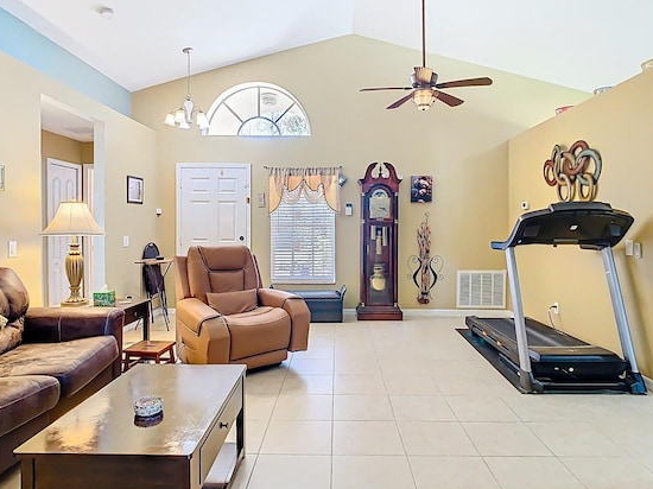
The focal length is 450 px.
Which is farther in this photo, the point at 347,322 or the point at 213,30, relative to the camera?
the point at 347,322

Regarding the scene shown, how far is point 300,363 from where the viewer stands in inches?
165

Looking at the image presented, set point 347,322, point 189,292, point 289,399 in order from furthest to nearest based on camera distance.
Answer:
point 347,322, point 189,292, point 289,399

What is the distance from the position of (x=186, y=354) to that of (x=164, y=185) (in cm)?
335

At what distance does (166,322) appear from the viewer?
5758mm

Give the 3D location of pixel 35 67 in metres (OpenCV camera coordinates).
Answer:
(-2.79, -1.70, 4.25)

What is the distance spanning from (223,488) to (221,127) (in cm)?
521

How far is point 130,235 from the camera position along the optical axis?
560 centimetres

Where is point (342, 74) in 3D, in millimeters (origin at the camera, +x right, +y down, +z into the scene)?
(225, -2410, 6276)

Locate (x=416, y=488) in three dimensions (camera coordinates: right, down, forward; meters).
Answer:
(0.44, 1.18, 2.19)

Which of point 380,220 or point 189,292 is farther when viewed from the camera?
point 380,220

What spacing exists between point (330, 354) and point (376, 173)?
2747 mm

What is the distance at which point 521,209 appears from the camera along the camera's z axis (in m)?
5.87

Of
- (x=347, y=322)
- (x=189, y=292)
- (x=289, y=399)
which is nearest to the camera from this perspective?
(x=289, y=399)

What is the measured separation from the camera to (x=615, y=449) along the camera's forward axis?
8.46 feet

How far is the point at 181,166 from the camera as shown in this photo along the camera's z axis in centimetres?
633

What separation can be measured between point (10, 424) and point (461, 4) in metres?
5.19

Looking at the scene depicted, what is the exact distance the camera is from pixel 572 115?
4.52m

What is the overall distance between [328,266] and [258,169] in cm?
171

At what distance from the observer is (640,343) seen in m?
3.57

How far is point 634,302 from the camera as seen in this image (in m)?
3.60

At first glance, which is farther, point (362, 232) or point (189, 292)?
point (362, 232)

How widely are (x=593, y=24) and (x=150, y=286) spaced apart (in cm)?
589
